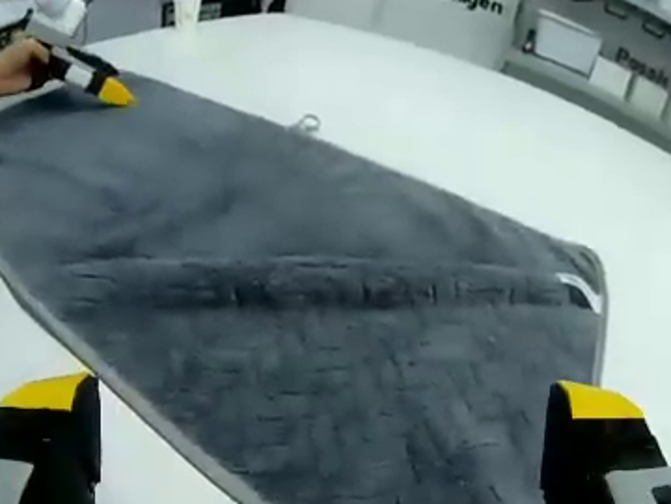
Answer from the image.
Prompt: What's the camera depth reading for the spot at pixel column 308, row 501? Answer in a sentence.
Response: In camera coordinates, the spot at pixel column 308, row 501 has a depth of 16 cm.

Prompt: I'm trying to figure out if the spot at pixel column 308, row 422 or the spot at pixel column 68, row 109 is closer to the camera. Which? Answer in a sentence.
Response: Looking at the spot at pixel column 308, row 422 and the spot at pixel column 68, row 109, the camera sits closer to the spot at pixel column 308, row 422.

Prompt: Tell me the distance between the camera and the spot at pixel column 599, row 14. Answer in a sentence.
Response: From where the picture was taken, the spot at pixel column 599, row 14 is about 174 cm away.

